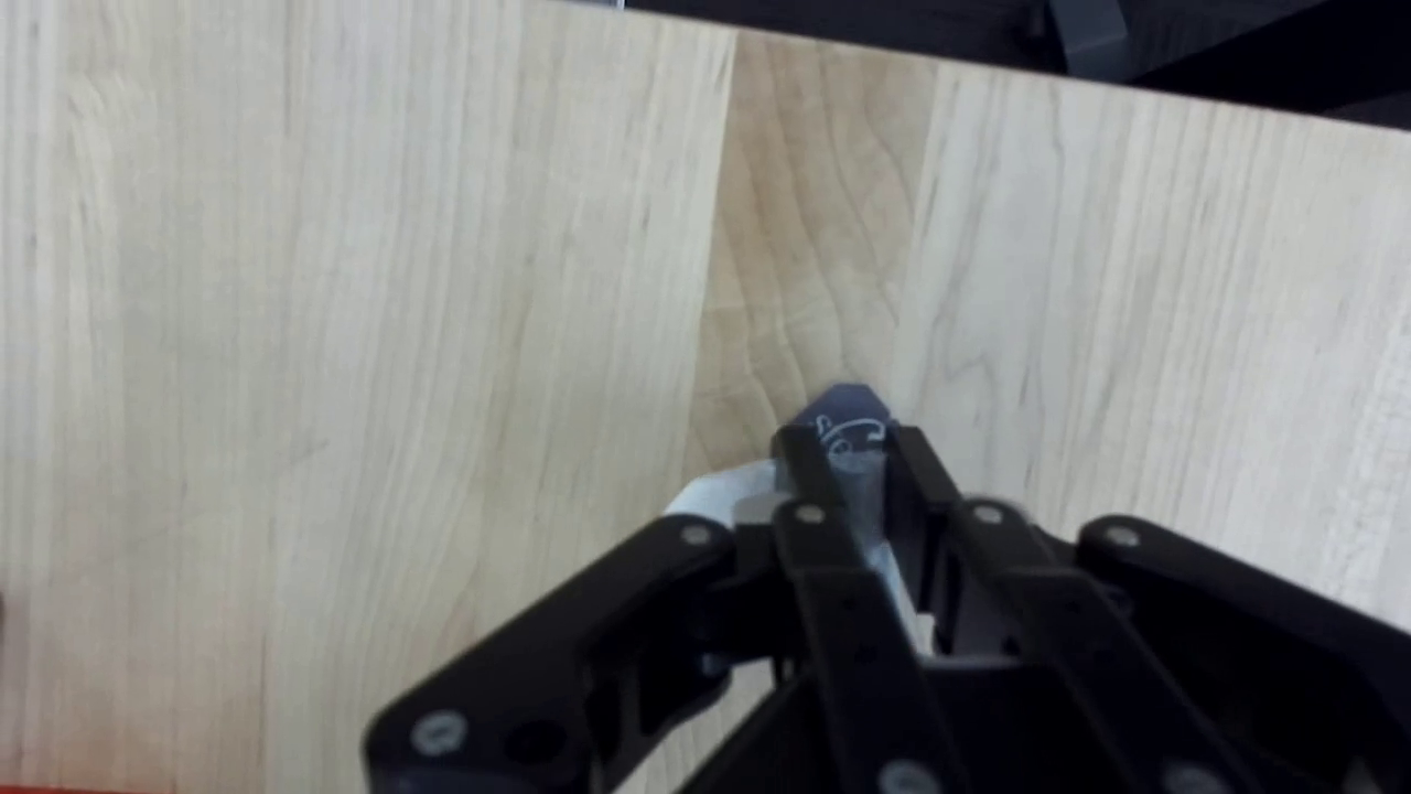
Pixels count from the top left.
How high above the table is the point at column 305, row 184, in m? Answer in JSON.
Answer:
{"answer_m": 0.000}
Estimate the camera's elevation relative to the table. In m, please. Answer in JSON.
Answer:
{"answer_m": 0.172}
